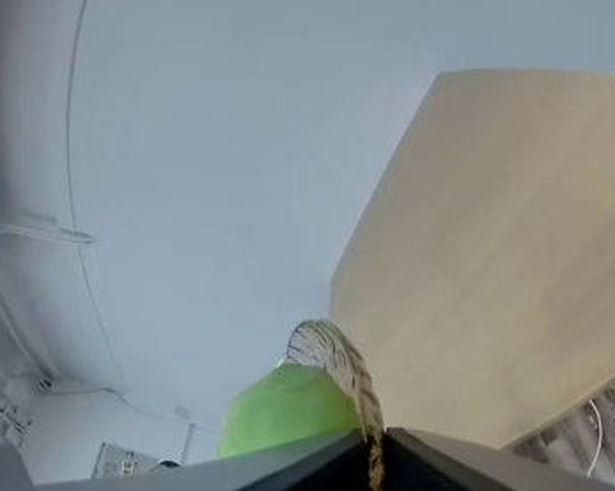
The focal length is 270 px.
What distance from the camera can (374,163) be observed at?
99.6cm

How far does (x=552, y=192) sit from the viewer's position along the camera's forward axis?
0.773 ft

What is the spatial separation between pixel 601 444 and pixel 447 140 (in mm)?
1008

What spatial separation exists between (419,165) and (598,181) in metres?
0.527

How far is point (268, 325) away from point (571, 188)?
1.512 m

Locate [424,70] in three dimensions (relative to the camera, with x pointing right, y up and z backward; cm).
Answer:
(35.4, 61.1, -80.1)

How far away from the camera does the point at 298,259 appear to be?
1.264 metres

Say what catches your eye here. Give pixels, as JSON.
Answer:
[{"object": "vegetable", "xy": [277, 405]}]

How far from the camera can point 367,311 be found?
0.692 meters

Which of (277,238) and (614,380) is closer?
(614,380)

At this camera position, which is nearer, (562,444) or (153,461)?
(562,444)

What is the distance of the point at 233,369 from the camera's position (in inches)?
71.67

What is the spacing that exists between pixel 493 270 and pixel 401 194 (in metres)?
0.484

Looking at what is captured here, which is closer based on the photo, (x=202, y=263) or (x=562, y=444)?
(x=562, y=444)

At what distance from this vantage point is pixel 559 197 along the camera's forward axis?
22.3cm

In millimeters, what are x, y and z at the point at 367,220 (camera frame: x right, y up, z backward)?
(221, 97, -997)

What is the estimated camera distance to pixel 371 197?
104.6 centimetres

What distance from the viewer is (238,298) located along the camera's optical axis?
4.712 feet
